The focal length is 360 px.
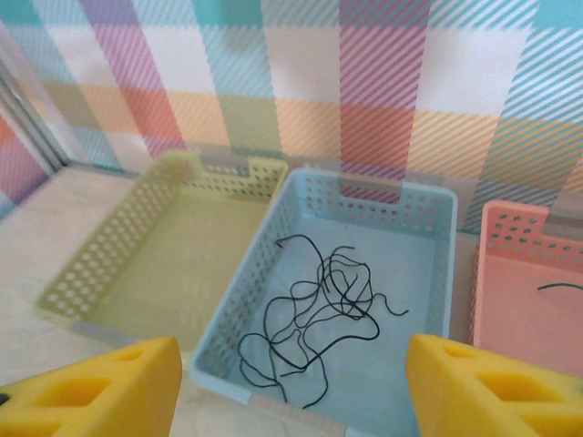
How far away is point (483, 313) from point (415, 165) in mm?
193

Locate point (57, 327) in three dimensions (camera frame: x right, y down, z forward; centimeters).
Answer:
(-29.5, 13.8, 45.6)

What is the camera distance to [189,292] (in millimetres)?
464

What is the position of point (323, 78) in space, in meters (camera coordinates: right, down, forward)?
(0.043, -0.166, 0.421)

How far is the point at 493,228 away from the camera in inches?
16.30

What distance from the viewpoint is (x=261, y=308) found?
0.431 meters

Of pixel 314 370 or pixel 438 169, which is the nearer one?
pixel 314 370

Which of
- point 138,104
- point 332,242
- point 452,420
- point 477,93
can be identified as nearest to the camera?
point 452,420

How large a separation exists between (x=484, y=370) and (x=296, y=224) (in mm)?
447

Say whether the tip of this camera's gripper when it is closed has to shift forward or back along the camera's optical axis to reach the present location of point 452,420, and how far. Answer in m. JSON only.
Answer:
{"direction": "back", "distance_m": 0.024}

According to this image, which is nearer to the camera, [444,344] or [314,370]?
[444,344]

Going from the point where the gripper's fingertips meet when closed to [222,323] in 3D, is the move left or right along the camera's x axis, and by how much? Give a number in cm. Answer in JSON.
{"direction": "left", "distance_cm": 6.6}

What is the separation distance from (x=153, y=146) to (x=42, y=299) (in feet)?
1.038

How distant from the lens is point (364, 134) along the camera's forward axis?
1.490 ft

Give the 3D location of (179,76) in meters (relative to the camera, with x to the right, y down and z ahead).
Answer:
(-0.148, -0.199, 0.492)

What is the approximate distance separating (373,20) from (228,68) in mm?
191

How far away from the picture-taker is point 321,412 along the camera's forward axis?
0.349 meters

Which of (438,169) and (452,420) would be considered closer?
(452,420)

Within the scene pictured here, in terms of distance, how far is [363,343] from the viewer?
391 mm

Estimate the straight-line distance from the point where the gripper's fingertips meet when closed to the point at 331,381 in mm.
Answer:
308

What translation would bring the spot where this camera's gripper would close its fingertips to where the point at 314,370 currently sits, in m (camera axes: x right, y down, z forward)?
(0.028, 0.125, 0.284)

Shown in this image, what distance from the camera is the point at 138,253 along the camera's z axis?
521 mm

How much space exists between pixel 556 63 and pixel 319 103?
0.786 ft

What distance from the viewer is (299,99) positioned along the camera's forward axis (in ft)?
1.485

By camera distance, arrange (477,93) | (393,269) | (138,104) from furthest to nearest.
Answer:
1. (138,104)
2. (393,269)
3. (477,93)

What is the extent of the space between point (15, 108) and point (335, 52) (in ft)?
1.997

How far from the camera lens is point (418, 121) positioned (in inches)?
16.41
